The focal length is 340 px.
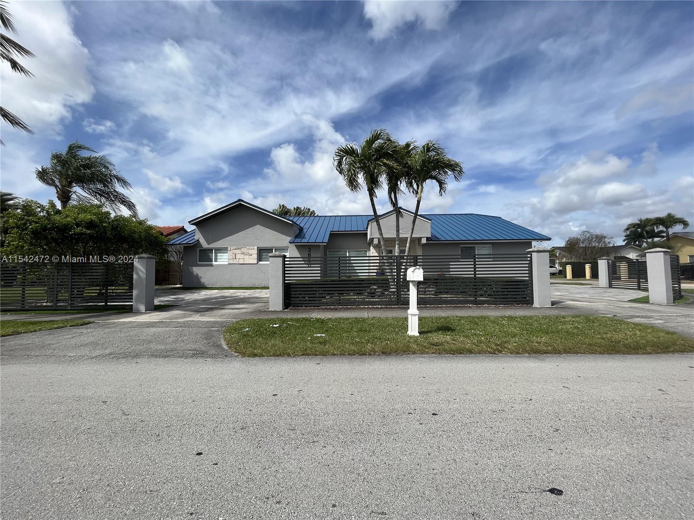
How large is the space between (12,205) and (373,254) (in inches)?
856

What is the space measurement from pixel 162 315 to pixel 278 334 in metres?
5.49

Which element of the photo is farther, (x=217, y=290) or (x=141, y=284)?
(x=217, y=290)

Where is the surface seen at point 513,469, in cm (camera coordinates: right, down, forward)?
(121, 153, 250)

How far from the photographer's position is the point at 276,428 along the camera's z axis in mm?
3188

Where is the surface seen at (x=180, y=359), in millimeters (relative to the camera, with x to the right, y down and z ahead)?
(-2811, 1690, 5805)

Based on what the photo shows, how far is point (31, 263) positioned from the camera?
12352 mm

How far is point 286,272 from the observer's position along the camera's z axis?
1176cm

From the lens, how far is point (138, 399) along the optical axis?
156 inches

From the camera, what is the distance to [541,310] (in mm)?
11047

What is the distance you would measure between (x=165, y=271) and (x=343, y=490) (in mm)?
26827

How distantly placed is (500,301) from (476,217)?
14984mm

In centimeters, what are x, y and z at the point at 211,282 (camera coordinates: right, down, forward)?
(-873, 144, 2220)

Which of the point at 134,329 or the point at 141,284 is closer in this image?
the point at 134,329

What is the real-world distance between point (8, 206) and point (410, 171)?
23.9 m

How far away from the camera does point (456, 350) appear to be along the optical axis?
597 cm

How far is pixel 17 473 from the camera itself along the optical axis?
2.52 meters

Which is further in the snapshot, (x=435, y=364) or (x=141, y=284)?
(x=141, y=284)

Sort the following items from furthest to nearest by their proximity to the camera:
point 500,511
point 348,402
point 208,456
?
point 348,402, point 208,456, point 500,511

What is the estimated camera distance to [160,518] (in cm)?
203

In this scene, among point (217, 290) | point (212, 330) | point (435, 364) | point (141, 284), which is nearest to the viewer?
point (435, 364)

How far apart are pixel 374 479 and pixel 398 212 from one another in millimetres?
14008

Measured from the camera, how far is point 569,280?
1276 inches
